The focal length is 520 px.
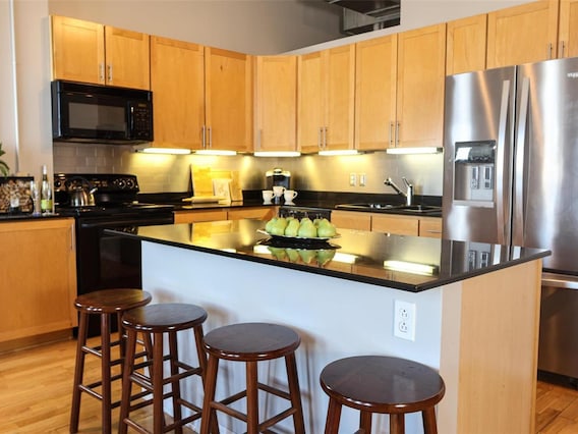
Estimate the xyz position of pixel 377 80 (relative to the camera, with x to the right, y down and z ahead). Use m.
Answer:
(0.72, -1.12, 4.30)

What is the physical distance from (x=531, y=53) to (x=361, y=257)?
7.87ft

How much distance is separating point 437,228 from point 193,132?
2.25 meters

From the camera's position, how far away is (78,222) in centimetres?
365

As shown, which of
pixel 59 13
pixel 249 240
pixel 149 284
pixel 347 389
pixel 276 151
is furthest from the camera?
pixel 276 151

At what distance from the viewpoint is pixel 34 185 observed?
3667 mm

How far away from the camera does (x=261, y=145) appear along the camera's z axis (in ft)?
16.6

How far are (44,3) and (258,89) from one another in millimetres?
1977

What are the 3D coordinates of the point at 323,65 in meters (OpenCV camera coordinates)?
(0.31, -1.36, 4.70)

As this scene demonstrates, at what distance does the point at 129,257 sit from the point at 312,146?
6.36 feet

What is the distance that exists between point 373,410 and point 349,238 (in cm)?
111

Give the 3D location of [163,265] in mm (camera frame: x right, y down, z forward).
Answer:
(-636, 245, 2613)

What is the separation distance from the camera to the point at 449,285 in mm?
1549

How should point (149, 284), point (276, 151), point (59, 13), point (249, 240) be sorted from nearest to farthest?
point (249, 240) → point (149, 284) → point (59, 13) → point (276, 151)

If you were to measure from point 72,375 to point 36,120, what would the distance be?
6.32 ft

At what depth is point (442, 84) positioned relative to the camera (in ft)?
12.8

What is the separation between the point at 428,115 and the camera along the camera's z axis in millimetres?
3985

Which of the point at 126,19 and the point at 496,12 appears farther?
the point at 126,19

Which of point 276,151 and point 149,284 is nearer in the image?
point 149,284

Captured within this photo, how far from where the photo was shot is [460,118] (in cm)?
336

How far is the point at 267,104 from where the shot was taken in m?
5.00

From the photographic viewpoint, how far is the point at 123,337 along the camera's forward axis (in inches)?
98.6

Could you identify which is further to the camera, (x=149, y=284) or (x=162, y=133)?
(x=162, y=133)
